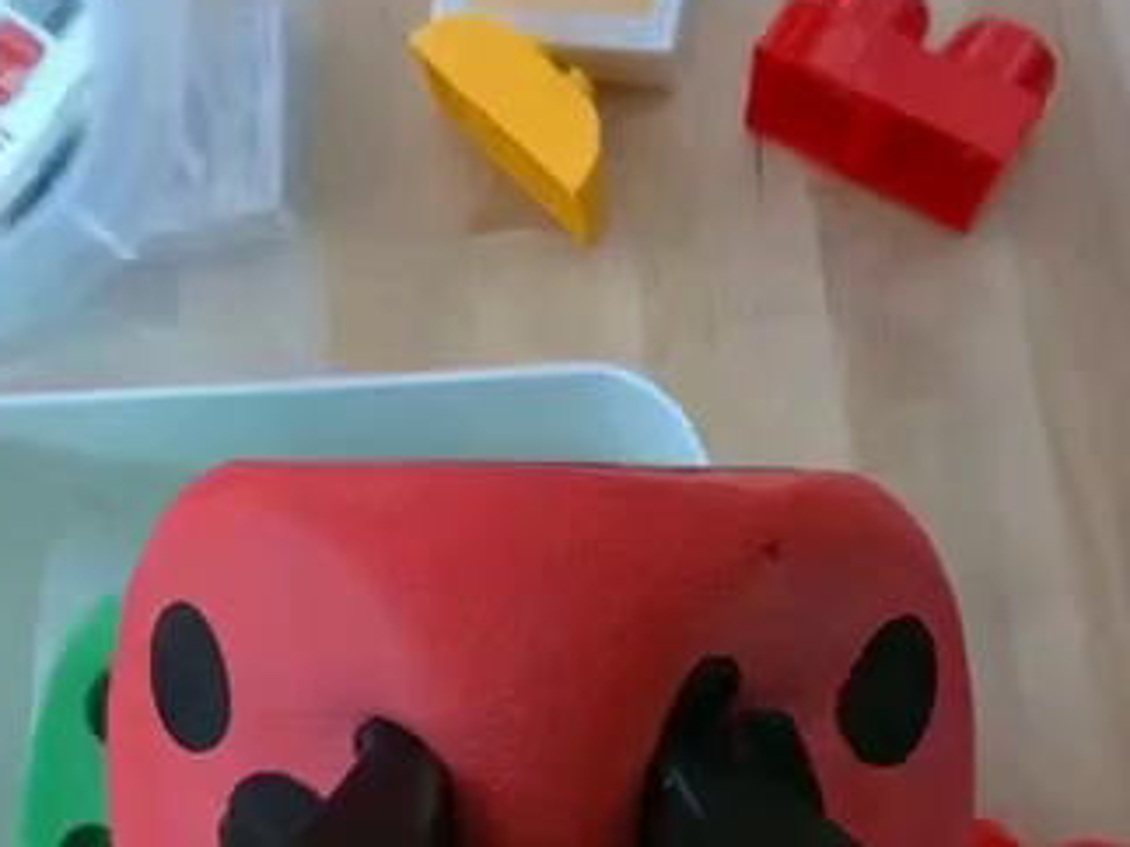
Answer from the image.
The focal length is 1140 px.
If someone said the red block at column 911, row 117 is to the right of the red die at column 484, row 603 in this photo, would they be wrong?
No
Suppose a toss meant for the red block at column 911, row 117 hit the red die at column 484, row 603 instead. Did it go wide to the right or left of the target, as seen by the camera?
Left
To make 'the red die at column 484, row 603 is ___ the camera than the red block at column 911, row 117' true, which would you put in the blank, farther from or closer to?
Closer to
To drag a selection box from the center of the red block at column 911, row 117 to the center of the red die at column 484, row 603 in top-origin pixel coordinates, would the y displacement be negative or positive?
Positive
